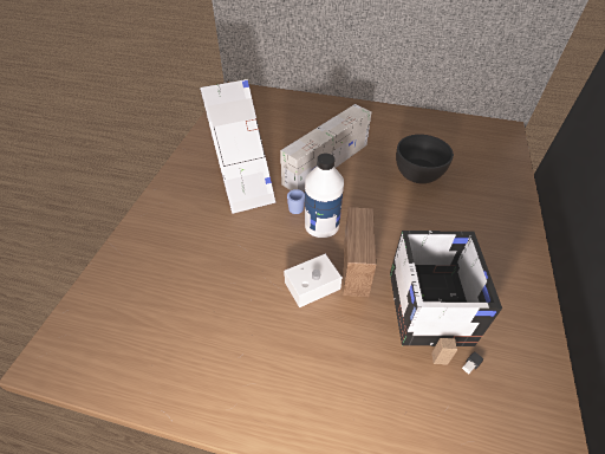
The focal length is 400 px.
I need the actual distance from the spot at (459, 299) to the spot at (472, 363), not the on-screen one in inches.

4.3

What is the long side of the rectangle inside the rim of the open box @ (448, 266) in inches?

4.8

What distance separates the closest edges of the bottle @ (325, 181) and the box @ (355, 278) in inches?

1.0

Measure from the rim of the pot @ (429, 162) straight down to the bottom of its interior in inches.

2.2

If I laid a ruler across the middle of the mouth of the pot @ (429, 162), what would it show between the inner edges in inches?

4.4

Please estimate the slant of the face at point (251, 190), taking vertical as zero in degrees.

38

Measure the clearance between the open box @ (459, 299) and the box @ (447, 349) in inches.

0.5

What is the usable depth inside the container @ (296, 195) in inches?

1.3

